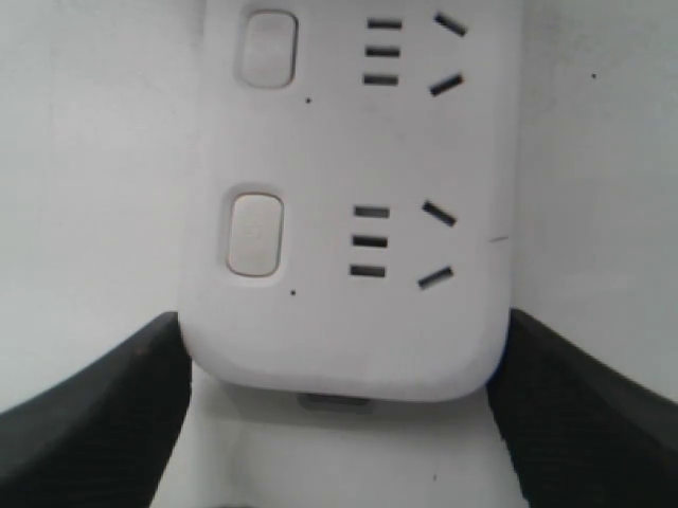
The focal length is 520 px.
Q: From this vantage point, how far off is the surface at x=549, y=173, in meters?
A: 0.139 meters, roughly.
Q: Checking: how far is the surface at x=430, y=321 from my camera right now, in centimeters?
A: The camera is 10.7 centimeters from the surface at x=430, y=321.
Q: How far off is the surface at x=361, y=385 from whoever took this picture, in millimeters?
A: Maybe 107 millimeters.
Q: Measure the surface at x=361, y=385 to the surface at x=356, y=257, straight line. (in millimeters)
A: Around 26 millimeters, point to point.
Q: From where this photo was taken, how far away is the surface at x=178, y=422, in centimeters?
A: Approximately 11.2 centimeters.
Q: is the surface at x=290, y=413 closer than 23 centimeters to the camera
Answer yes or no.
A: yes
